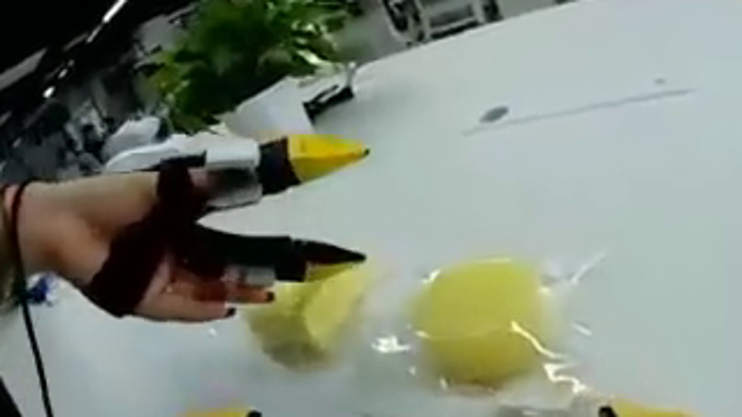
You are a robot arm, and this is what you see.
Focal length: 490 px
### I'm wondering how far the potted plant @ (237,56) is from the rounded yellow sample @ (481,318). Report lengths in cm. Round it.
66cm

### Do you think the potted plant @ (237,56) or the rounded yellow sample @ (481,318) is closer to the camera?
The rounded yellow sample

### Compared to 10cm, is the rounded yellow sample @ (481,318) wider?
Nope

